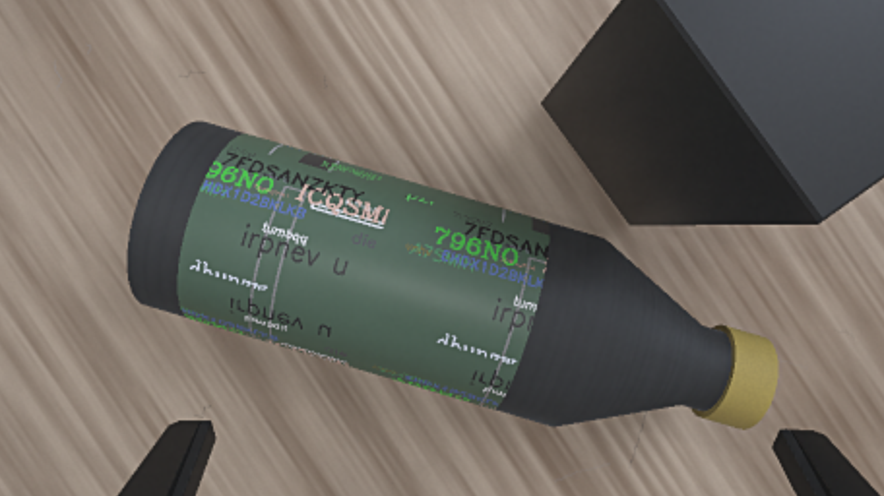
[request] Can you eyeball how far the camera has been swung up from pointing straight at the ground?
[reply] Roughly 2°.
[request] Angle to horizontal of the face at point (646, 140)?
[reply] Roughly 90°.
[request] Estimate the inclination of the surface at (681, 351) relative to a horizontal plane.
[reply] Roughly 29°.
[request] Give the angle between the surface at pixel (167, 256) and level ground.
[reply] Roughly 18°.
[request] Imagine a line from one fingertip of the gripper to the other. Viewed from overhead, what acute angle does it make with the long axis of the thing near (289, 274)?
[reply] Roughly 16°.
